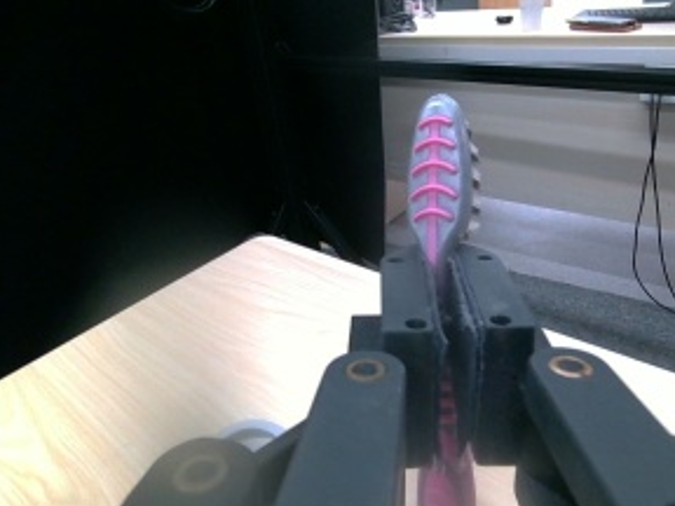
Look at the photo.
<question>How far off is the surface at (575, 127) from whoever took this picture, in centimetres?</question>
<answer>Around 133.8 cm.</answer>
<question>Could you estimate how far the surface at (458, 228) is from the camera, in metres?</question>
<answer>Roughly 0.110 m from the viewpoint.</answer>
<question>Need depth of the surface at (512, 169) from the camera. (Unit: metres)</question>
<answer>That's 1.539 m.</answer>
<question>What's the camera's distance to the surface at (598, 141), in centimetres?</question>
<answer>I'd estimate 130.8 cm.</answer>
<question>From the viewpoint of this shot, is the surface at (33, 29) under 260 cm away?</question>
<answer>Yes.</answer>
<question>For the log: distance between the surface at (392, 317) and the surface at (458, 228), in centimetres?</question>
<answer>About 3.7 cm.</answer>
